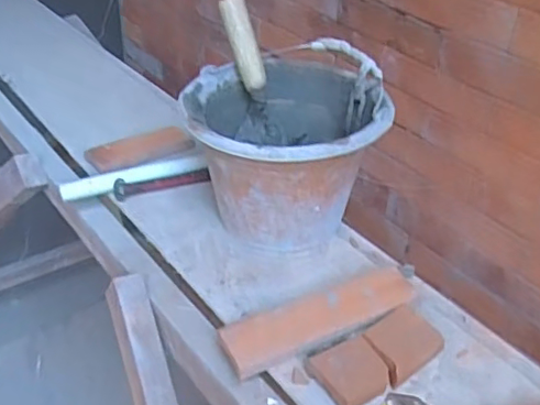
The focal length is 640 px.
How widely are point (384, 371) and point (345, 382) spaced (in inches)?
1.56

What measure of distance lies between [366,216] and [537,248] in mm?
350

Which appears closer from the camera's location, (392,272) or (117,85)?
(392,272)

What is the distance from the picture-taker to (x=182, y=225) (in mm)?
818

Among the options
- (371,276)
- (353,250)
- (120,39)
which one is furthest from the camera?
(120,39)

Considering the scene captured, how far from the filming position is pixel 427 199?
107.7cm

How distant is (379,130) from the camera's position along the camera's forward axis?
0.70 metres

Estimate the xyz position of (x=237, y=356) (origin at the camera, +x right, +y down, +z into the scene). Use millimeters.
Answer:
(-33, 152, 632)

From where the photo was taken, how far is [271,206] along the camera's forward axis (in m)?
0.72

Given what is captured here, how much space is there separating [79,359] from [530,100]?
158.0cm

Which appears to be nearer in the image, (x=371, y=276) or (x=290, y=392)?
(x=290, y=392)

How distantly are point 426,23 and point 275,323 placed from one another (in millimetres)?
531

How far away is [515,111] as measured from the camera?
874 mm

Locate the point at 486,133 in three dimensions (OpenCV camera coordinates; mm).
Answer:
(319, -101, 925)

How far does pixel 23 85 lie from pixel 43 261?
994mm

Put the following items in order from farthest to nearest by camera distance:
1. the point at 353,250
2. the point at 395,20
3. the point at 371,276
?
the point at 395,20 > the point at 353,250 > the point at 371,276

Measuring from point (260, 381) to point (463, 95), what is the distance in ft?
1.76

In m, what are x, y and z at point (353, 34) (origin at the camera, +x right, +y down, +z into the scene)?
(0.142, -0.285, 1.075)

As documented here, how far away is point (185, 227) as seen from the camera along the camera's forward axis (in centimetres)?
81.6

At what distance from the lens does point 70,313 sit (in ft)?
6.67

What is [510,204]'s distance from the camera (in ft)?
3.06

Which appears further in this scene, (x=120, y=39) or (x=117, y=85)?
(x=120, y=39)

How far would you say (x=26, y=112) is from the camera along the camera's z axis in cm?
108.6
